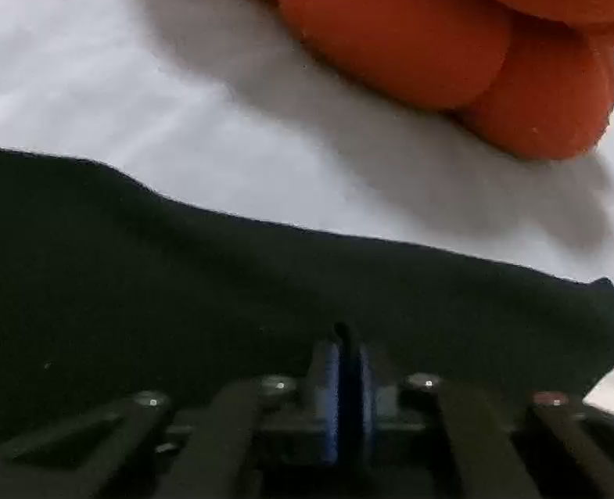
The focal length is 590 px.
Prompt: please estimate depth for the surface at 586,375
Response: 231 mm

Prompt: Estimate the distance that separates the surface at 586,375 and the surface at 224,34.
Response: 246 mm

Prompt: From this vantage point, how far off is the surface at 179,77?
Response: 251 mm

